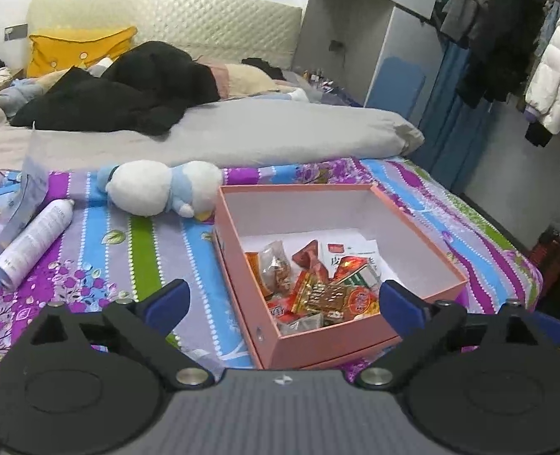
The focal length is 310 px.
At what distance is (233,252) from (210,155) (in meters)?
0.363

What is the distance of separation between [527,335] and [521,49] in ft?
5.887

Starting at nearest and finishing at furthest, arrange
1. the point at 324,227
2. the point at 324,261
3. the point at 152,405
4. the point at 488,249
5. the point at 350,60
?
the point at 152,405
the point at 324,261
the point at 324,227
the point at 488,249
the point at 350,60

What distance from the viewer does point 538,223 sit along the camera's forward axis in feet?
5.713

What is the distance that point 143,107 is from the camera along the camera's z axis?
0.787 m

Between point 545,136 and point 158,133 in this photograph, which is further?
point 545,136

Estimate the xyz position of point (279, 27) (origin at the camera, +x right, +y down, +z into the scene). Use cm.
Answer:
(-0.9, -135.6, 182.0)

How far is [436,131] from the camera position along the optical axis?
235.7 centimetres

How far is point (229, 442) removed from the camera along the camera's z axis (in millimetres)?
44

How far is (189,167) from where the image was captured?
0.584 m

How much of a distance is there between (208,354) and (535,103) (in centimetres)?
148.7

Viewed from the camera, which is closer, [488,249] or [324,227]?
[324,227]

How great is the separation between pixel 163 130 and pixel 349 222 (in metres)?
0.546

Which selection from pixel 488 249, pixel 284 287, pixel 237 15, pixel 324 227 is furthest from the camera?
pixel 237 15

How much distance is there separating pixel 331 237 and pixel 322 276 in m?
0.161

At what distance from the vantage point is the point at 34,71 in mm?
1146

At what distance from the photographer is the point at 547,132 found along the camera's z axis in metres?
1.271

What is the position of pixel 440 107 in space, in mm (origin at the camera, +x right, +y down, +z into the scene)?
(1362, -1004, 2264)

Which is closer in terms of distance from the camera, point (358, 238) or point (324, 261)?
point (324, 261)

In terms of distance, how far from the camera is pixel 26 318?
1.086 feet

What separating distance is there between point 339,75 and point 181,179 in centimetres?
205.2

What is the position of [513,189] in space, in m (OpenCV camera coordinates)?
(1.805, -0.268, 1.908)

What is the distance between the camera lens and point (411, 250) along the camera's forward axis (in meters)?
0.562
